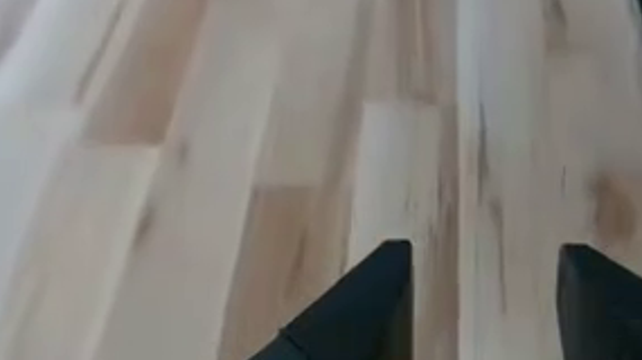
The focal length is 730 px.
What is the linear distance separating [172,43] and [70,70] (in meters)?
0.05

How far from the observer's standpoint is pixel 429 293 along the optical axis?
282 millimetres

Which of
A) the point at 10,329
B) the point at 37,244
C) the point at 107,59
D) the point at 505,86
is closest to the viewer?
the point at 10,329

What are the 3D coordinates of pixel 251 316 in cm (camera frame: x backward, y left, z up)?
(-28.4, 2.5, -5.1)

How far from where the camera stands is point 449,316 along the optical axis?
0.28 meters

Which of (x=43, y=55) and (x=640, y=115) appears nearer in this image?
(x=640, y=115)

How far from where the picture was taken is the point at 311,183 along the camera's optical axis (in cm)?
32.0

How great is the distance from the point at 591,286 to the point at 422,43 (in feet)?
0.96

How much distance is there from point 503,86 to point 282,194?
119mm

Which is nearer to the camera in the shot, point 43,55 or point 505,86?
point 505,86

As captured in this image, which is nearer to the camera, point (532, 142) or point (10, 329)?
point (10, 329)

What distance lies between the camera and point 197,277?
0.975 ft

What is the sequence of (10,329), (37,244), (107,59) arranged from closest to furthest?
(10,329), (37,244), (107,59)

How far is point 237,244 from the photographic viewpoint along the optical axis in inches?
12.00

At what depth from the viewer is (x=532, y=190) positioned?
306 mm

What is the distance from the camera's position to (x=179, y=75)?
0.37 m

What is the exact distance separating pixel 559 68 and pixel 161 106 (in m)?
0.19

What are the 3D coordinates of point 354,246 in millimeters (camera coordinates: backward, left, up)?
(-298, -15, -27)

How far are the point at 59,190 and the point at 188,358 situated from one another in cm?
10.2

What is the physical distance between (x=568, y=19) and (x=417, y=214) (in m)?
0.15

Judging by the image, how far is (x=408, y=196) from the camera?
1.019 ft

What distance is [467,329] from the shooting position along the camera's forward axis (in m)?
0.27

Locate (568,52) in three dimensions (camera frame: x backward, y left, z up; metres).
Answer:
(-0.355, -0.126, 0.065)
